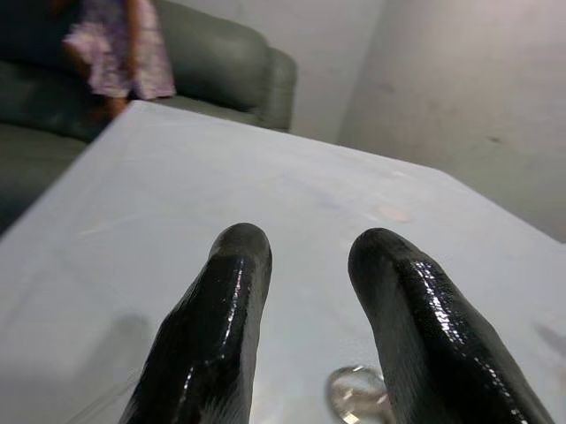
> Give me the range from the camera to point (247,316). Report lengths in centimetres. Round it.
6 centimetres
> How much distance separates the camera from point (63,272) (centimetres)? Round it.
21 centimetres
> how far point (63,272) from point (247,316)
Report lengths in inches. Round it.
8 inches
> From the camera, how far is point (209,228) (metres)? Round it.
0.31 metres
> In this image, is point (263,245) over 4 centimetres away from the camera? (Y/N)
Y
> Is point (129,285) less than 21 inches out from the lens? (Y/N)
Y
